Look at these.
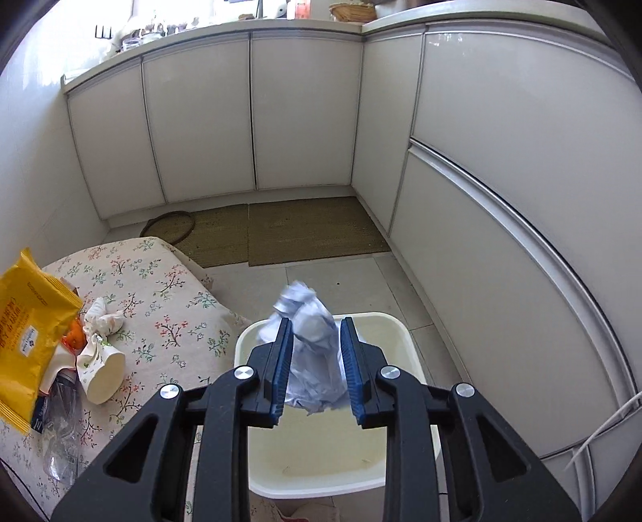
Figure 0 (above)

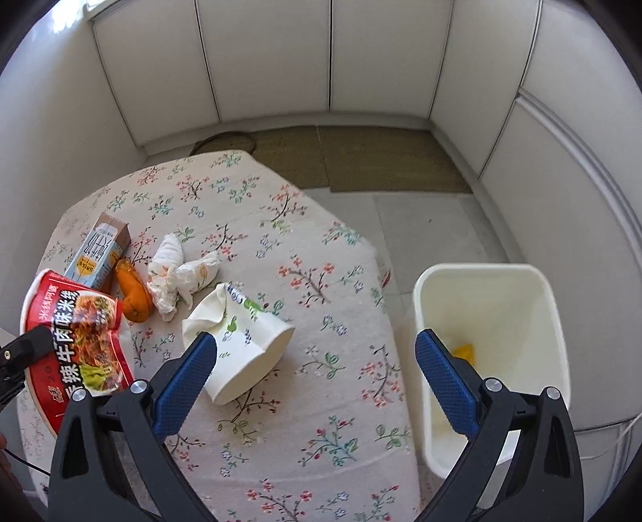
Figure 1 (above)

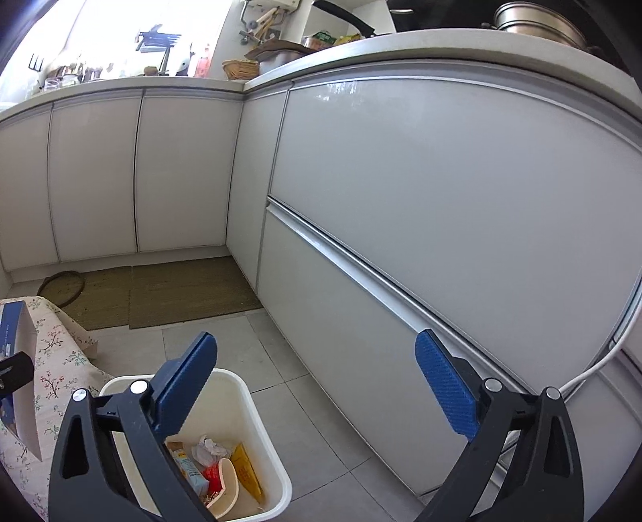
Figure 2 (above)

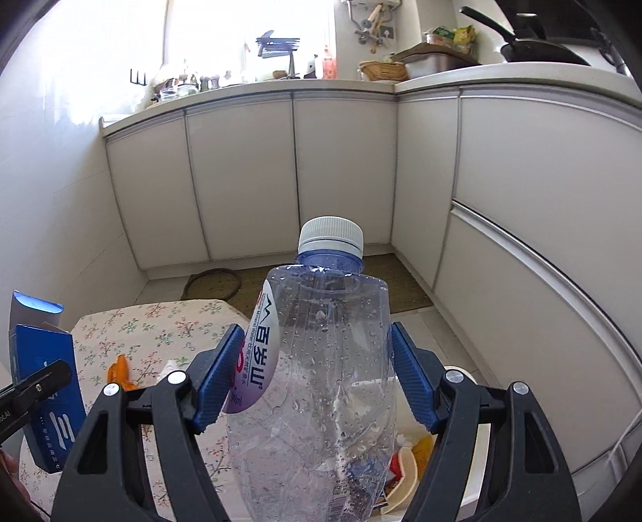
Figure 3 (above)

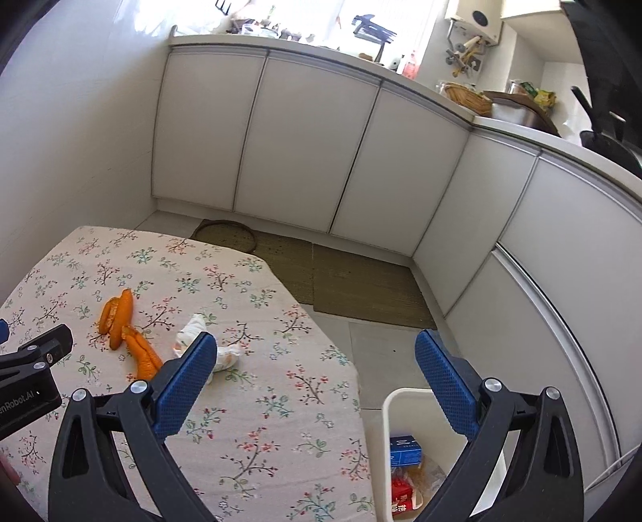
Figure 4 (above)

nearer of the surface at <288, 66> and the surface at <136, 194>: surface at <288, 66>
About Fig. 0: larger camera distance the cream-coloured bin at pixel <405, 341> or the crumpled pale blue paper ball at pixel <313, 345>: cream-coloured bin
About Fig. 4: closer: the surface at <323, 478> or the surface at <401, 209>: surface at <323, 478>
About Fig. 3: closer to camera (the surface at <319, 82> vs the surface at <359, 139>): surface at <319, 82>
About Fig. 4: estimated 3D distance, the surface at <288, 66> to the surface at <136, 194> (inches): 29.0
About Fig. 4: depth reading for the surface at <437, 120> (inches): 28.3
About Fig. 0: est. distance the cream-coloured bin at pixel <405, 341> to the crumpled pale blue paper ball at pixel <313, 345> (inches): 8.4
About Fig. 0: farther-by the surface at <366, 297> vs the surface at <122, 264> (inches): 12.6
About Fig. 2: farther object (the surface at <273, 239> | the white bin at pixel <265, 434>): surface at <273, 239>
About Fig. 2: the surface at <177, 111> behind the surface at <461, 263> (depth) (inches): 16.1
